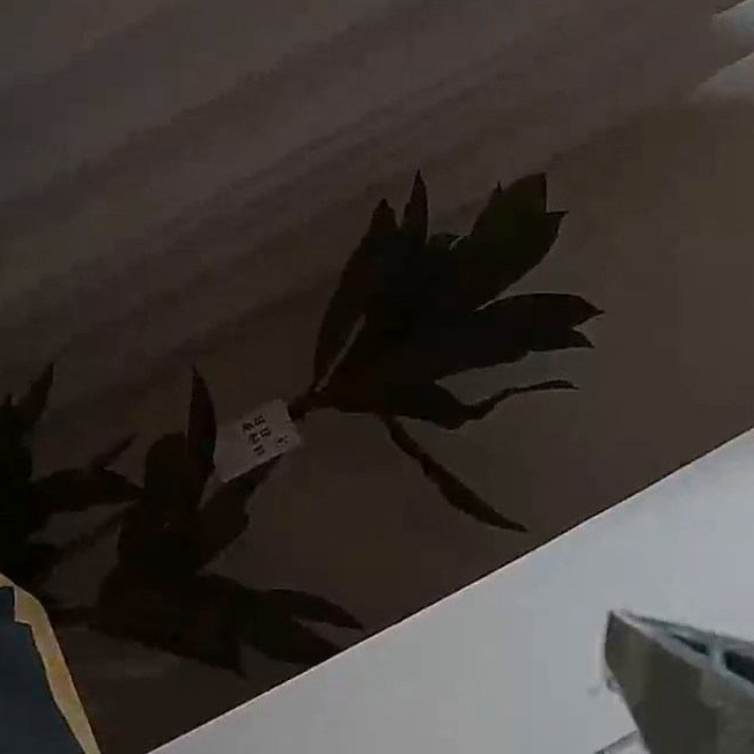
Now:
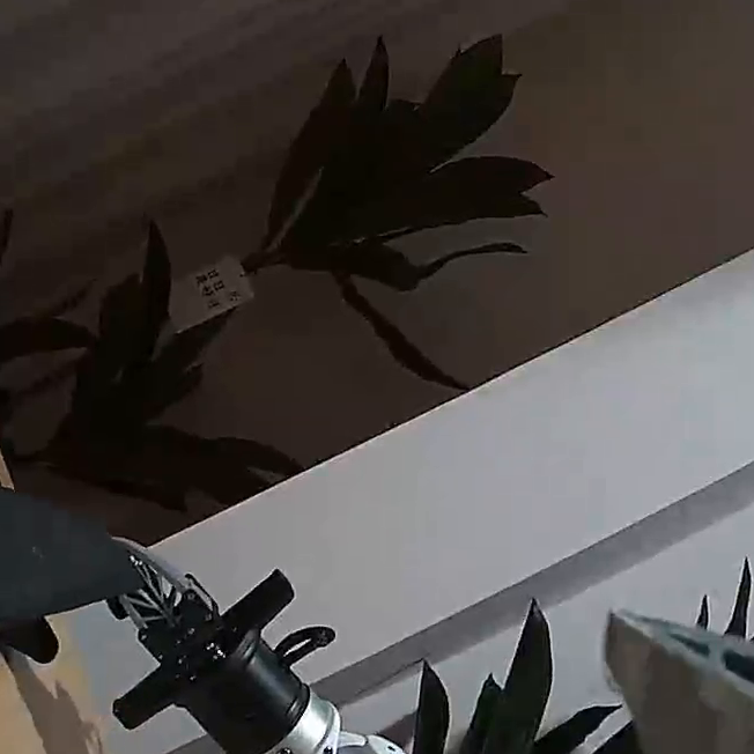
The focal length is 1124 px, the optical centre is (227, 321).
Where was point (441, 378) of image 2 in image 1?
[497, 520]
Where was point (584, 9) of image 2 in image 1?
[619, 132]
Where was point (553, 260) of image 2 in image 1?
[606, 400]
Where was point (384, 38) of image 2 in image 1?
[422, 174]
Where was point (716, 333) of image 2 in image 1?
out of view
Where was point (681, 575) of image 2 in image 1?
hidden
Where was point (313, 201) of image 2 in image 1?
[359, 343]
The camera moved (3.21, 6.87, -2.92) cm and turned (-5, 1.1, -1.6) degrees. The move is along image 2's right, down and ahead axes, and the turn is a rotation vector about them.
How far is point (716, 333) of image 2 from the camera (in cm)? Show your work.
In image 1: out of view, so can't triangulate
Depth by eye ~ 121.3 cm
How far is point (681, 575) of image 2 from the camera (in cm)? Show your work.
In image 1: hidden, so can't triangulate
Depth by eye ~ 164.7 cm
